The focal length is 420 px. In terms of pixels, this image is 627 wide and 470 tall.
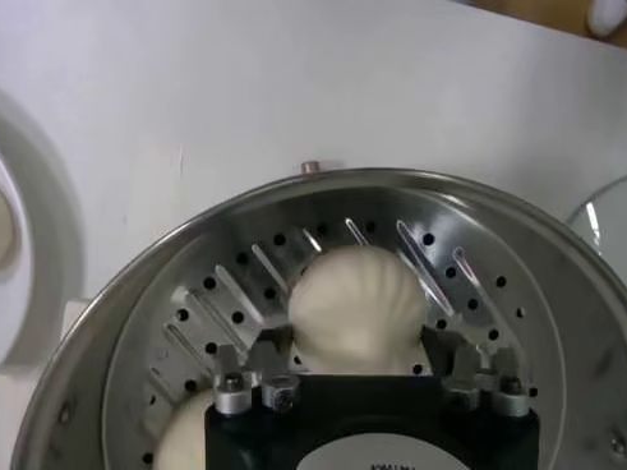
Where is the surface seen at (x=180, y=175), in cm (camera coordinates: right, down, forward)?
(-11.5, -5.2, 37.1)

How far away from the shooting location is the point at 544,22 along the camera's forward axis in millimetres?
1109

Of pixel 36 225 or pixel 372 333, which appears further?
pixel 36 225

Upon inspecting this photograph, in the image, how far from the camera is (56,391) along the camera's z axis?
169mm

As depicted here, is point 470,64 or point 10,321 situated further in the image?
point 470,64

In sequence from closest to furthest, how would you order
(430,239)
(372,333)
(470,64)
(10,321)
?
1. (372,333)
2. (430,239)
3. (10,321)
4. (470,64)

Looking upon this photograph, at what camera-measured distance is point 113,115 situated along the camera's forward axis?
361 millimetres

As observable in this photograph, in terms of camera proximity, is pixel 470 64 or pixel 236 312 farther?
pixel 470 64

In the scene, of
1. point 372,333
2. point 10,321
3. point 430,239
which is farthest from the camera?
point 10,321

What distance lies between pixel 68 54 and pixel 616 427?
1.530 feet

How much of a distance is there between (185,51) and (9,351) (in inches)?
11.20

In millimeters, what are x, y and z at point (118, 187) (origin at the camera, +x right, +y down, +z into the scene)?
(-167, -41, 368)

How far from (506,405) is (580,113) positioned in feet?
1.203

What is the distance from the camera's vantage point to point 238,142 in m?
0.372

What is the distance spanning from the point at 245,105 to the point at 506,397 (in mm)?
310

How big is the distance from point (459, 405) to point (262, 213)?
0.140 metres

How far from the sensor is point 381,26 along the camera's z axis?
371mm

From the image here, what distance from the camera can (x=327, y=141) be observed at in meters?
0.378

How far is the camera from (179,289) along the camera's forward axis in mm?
236

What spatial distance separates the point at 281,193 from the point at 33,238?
0.300m

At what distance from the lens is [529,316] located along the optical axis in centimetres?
25.5

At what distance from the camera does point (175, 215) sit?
37.5 centimetres

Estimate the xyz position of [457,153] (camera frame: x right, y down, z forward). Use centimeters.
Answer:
(13.8, -7.7, 39.0)
